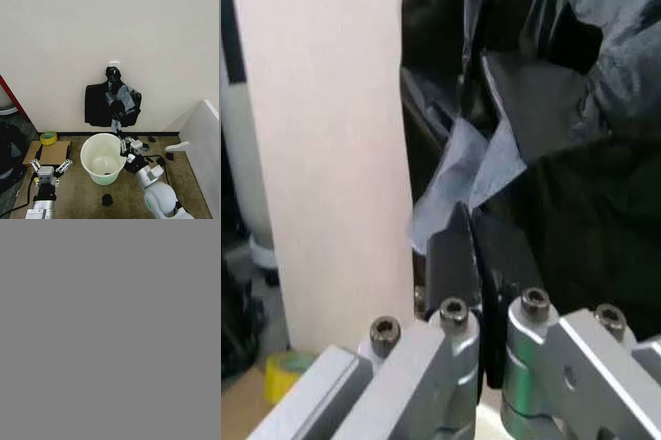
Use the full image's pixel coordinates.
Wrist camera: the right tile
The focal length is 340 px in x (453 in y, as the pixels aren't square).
- Which one's further back, the surface at (348, 17) or the surface at (463, 237)?
- the surface at (348, 17)
- How far does the surface at (273, 110) sit from the surface at (368, 133)? No need to be exact. Say it as you would aloud.
- twenty-three centimetres
- I need to know if the surface at (356, 309) is closer than 44 centimetres to the camera. Write 1 for yes and 0 for no.
- 0
- Is the distance from the camera to the surface at (251, 264) smaller than the distance from the camera to the surface at (291, 286)? Write 1 for yes and 0 for no.
- 0
- Compute the depth of the surface at (273, 110) in camera coordinates. No need to be exact. Say it as you would aloud.
- sixty-three centimetres
- Depth of the surface at (368, 133) from the viewer? No need to be exact. Say it as you would aloud.
- fifty-three centimetres
